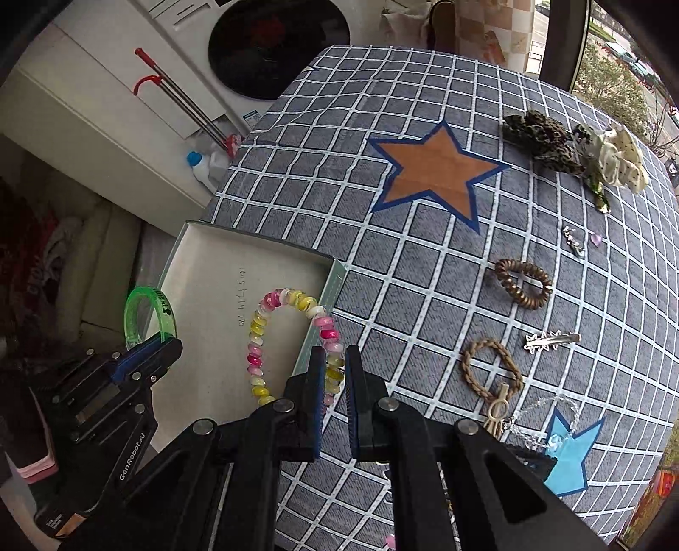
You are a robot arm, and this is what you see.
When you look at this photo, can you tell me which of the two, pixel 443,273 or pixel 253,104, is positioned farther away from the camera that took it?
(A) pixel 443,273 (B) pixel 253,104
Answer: (B) pixel 253,104
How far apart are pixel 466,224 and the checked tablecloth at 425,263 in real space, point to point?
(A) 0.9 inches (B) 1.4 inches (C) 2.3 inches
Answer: (C) 2.3 inches
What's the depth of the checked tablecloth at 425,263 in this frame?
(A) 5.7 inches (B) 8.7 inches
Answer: (B) 8.7 inches
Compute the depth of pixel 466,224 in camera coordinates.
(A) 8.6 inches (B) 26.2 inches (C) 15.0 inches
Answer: (A) 8.6 inches
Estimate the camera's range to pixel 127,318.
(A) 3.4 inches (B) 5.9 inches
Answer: (B) 5.9 inches
